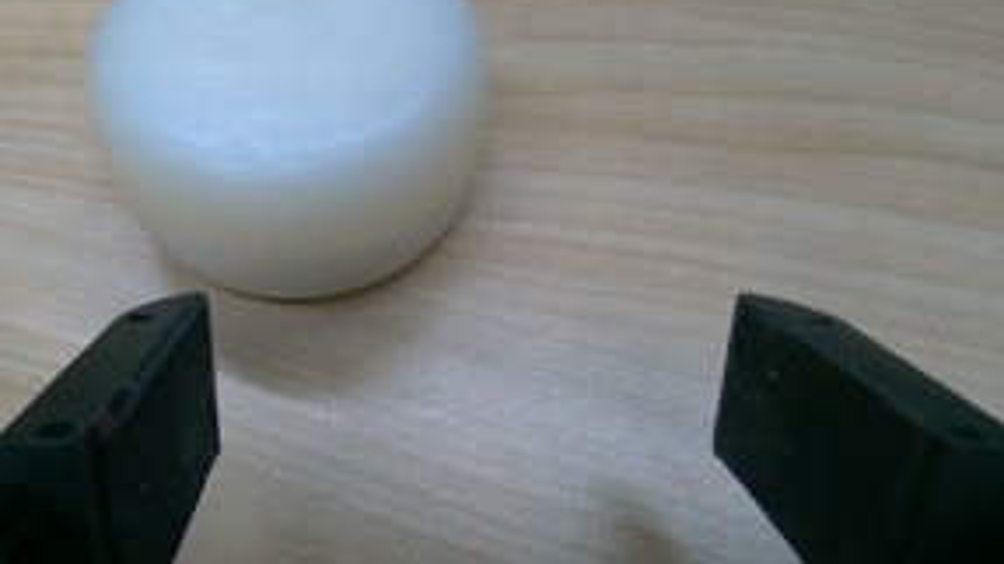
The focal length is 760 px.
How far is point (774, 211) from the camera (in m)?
0.145
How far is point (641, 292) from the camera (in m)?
0.136
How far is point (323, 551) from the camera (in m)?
0.114
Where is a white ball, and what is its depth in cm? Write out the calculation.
Location: (288, 78)
Edge pixels: (97, 129), (483, 86)
Size in the image = sqrt((483 - 97)**2 + (129 - 86)**2) = 388 px
Actual size ~ 6.0 cm
Distance from the camera = focal length * actual size / size in the image = 760 * 6.0 / 388 = 11.8 cm
